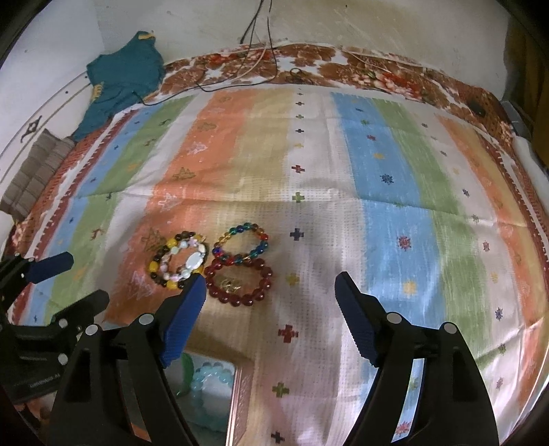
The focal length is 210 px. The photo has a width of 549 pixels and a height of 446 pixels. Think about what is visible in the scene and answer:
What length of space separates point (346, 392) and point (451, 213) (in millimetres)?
300

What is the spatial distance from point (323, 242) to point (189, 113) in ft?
1.467

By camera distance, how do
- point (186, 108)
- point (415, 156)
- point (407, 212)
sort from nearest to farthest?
point (407, 212) < point (415, 156) < point (186, 108)

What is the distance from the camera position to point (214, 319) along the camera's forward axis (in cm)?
20.2

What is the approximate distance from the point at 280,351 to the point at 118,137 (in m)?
0.637

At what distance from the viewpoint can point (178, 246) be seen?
250mm

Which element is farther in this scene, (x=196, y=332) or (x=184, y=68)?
(x=184, y=68)

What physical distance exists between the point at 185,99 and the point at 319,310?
62.5 cm

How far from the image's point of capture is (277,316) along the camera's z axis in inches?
7.85

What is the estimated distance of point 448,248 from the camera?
0.220 m

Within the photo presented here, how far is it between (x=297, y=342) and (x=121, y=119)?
0.781 m

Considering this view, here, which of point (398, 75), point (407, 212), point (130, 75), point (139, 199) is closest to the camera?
point (407, 212)

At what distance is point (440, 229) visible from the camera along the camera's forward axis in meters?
0.237

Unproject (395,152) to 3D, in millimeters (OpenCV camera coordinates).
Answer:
(227, -133, 329)

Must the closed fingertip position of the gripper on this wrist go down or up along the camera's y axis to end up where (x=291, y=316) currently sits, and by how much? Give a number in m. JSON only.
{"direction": "down", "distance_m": 0.056}

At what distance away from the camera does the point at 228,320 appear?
7.91 inches

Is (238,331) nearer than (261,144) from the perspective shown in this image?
Yes

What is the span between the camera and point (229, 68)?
1.948 ft

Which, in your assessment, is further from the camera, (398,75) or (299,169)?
(398,75)

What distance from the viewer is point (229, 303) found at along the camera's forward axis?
8.31 inches

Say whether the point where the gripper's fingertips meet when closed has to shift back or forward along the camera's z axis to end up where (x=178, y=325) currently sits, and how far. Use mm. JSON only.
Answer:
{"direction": "back", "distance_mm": 54}

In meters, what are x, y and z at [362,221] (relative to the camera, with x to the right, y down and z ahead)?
(0.111, -0.003, 0.248)

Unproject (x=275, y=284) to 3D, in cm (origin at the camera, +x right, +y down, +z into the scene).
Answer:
(0.2, 6.5, 21.8)

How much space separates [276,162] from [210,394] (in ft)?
1.050

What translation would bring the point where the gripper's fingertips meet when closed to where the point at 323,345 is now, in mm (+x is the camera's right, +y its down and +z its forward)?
(47, 81, 47)

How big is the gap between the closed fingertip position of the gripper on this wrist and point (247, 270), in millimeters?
106

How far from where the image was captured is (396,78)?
514 mm
